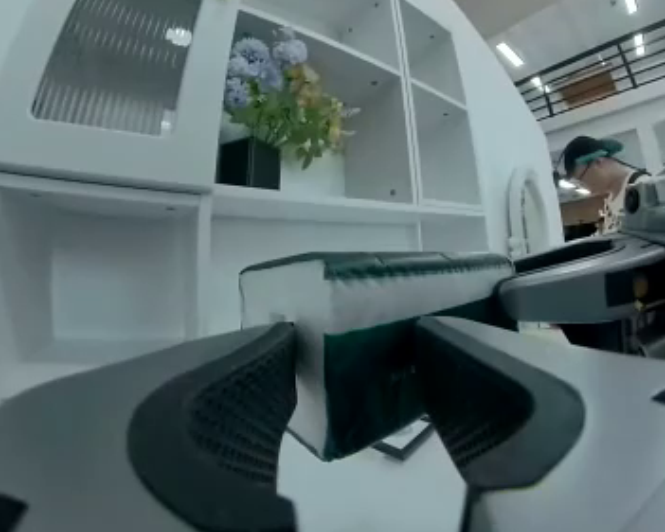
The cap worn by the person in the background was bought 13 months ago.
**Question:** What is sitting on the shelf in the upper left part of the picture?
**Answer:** It is a black pot holding blue and yellowish flowers with green leaves.

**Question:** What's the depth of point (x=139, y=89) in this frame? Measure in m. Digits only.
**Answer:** 0.277

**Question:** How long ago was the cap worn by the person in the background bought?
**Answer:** The cap was bought 13 months ago.

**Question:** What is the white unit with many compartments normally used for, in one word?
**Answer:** Storage

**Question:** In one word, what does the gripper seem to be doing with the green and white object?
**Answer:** Holding

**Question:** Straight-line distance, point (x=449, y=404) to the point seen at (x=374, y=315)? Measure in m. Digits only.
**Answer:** 0.039

